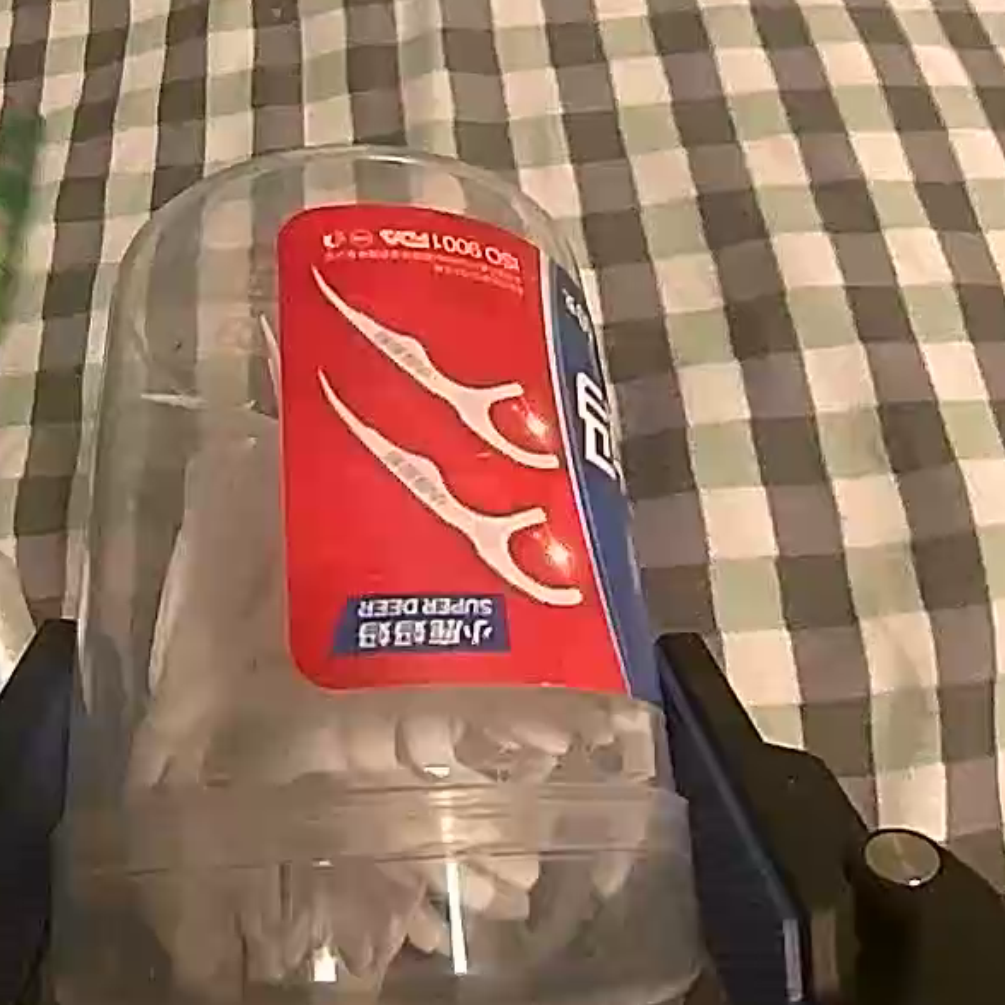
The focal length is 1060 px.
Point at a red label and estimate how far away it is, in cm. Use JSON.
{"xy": [426, 486], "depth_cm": 9.7}
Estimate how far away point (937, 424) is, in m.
0.13
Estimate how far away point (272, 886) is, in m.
0.08
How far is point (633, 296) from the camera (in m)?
0.15
